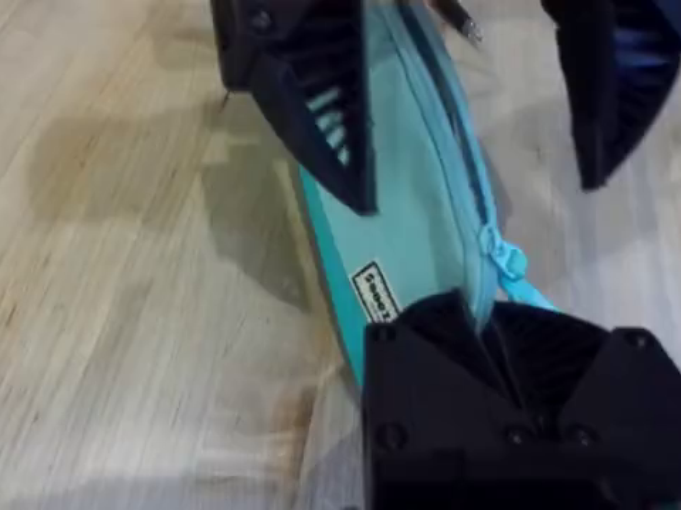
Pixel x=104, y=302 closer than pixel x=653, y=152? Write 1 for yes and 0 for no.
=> 1
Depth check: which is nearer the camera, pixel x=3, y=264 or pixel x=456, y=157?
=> Pixel x=456, y=157.
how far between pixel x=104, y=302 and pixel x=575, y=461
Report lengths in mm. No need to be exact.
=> Approx. 225 millimeters.
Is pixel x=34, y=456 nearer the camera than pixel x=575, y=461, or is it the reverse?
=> Pixel x=575, y=461.
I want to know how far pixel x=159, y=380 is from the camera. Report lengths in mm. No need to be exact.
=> Approx. 245 millimeters.
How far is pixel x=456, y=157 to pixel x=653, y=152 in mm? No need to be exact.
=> Approx. 261 millimeters.
